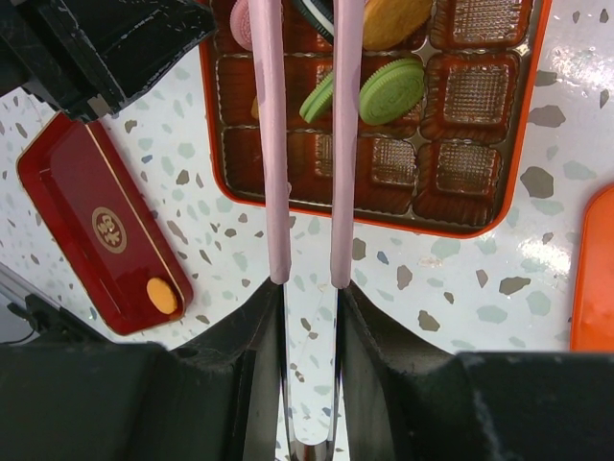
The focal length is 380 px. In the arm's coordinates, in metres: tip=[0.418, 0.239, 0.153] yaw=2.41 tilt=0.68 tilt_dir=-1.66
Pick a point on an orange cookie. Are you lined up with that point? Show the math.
Orange cookie: at (390, 19)
Where the gripper would land if it went straight down: (375, 222)
Gap right in the picture ≈ 0.001 m
Gap up in the picture ≈ 0.105 m
Picture right, in the arm's axes = (cos(yaw), sin(yaw)) = (cos(2.41), sin(2.41)) = (-0.744, 0.668)
Picture up, in the arm's axes = (-sin(yaw), cos(yaw)) = (-0.668, -0.744)
Move = gap right × picture right + gap up × picture up = 0.001 × (-0.744, 0.668) + 0.105 × (-0.668, -0.744) = (-0.071, -0.077) m
Goal = tip + move = (0.418, 0.239) + (-0.071, -0.077) = (0.347, 0.162) m
Distance to move = √((-0.071)² + (-0.077)²) = 0.105 m
Lined up (within 0.02 m)? 0.105 ≥ 0.02, so no
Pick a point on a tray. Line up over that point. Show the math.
Tray: at (80, 186)
Where the gripper would land if it went straight down: (375, 222)
Gap right in the picture ≈ -0.362 m
Gap up in the picture ≈ -0.024 m, ignoring height (the point only appears above the landing spot because of the viewpoint)
Picture right, in the arm's axes = (cos(yaw), sin(yaw)) = (cos(2.41), sin(2.41)) = (-0.744, 0.668)
Picture up, in the arm's axes = (-sin(yaw), cos(yaw)) = (-0.668, -0.744)
Move = gap right × picture right + gap up × picture up = -0.362 × (-0.744, 0.668) + (-0.024) × (-0.668, -0.744) = (0.285, -0.224) m
Goal = tip + move = (0.418, 0.239) + (0.285, -0.224) = (0.703, 0.015) m
Distance to move = √(0.285² + (-0.224)²) = 0.362 m
Lined up before the move (within 0.02 m)? 0.362 ≥ 0.02, so no
